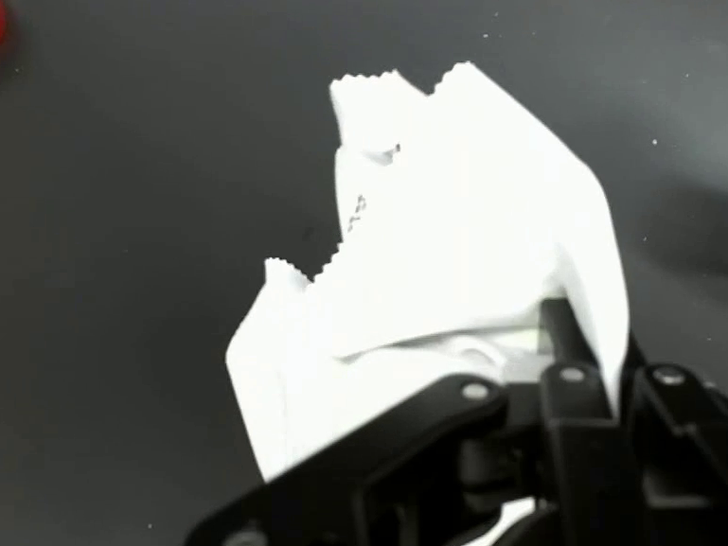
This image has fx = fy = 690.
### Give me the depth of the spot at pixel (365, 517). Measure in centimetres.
9.4 centimetres.

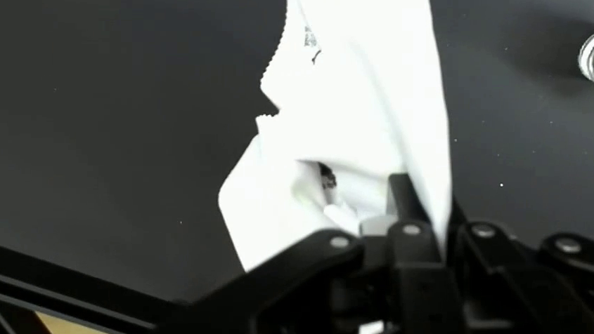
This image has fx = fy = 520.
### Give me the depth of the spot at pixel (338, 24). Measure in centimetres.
17.7 centimetres.

